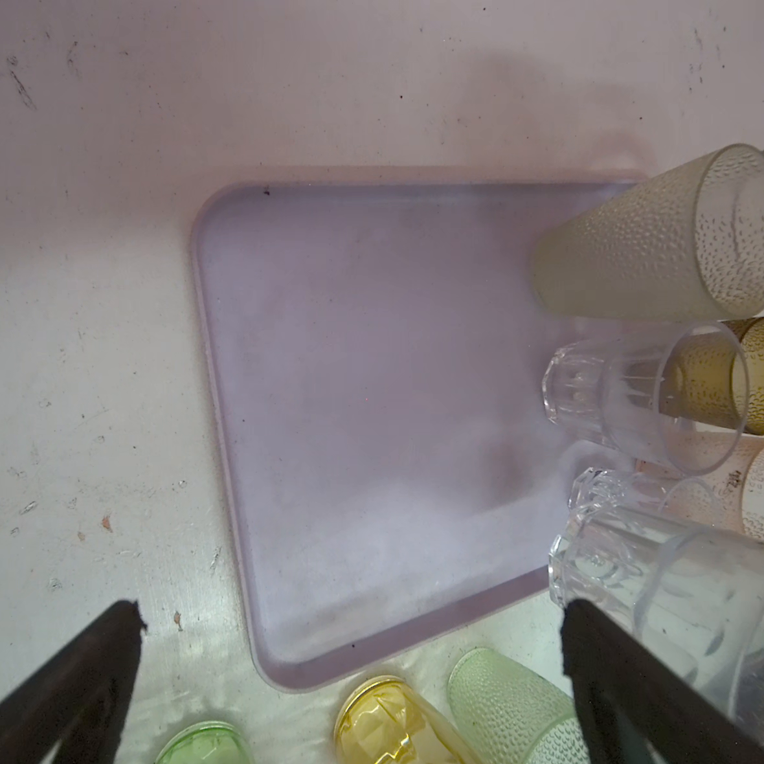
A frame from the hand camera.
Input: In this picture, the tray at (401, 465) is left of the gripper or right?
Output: right
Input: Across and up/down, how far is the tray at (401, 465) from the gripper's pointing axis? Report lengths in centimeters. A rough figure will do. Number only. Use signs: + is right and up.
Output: (3, -8)
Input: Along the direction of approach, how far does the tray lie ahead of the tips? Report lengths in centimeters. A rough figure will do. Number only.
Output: 16
